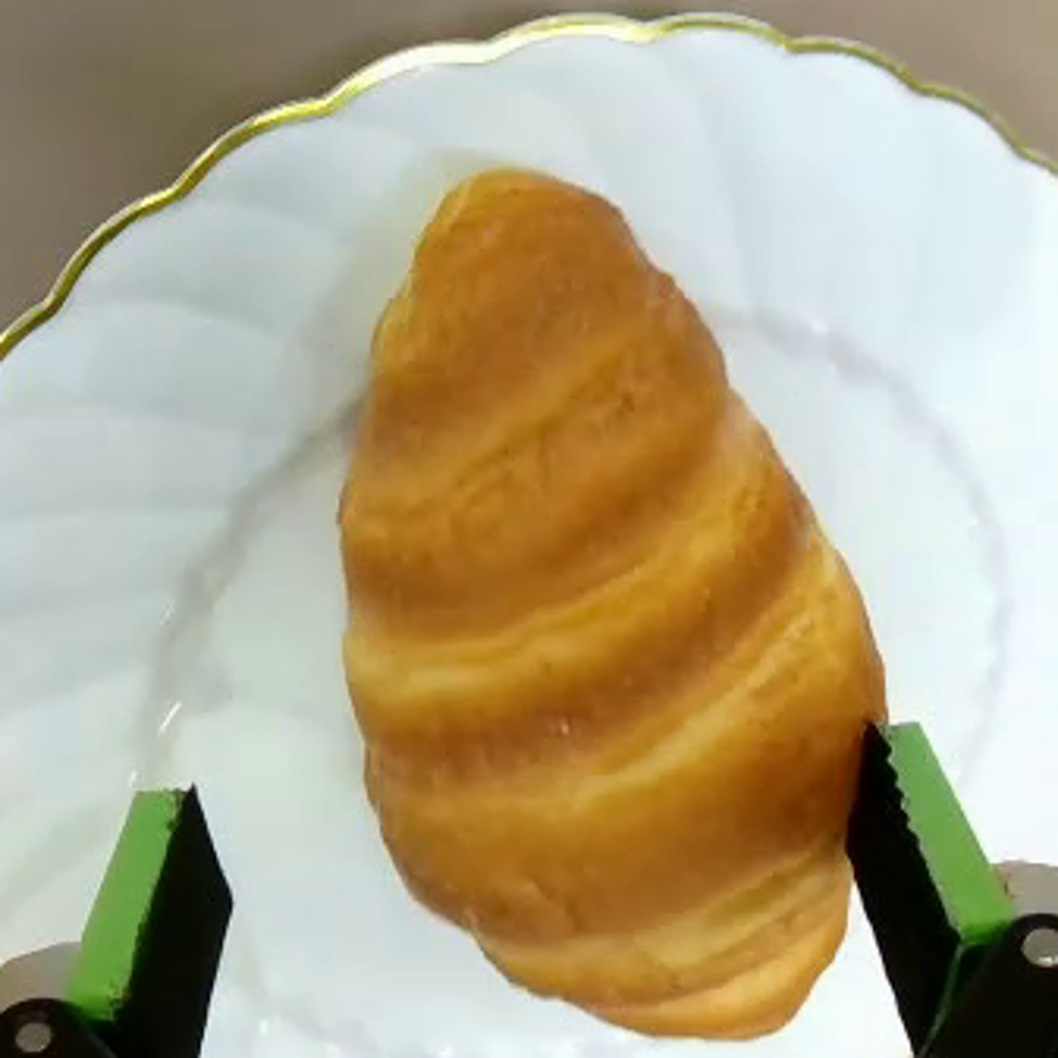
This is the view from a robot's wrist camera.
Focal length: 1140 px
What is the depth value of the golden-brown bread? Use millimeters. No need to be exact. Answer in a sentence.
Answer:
From the lens, the golden-brown bread is about 128 millimeters away.
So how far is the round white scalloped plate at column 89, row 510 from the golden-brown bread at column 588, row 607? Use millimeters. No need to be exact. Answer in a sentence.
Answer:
As the crow flies, the round white scalloped plate to the golden-brown bread is 66 millimeters.
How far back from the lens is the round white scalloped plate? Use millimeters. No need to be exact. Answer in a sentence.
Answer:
The round white scalloped plate sits 145 millimeters from the camera.
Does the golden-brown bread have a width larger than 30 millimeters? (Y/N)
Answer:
Y
